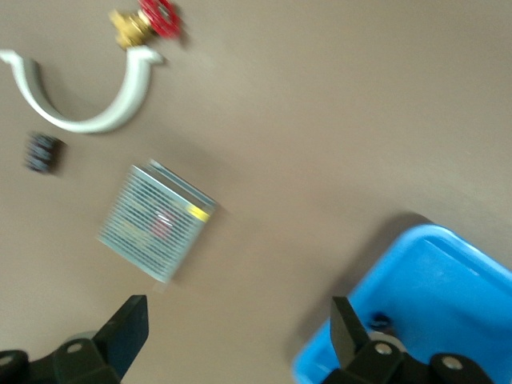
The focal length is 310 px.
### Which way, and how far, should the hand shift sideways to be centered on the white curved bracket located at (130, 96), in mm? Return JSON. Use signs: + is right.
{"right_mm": -140}

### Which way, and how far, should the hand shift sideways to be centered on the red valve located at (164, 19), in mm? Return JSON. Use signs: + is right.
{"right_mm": -91}

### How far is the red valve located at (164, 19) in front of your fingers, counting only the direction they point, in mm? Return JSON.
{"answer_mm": 185}

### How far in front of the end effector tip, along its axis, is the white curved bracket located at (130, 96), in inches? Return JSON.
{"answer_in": 8.4}

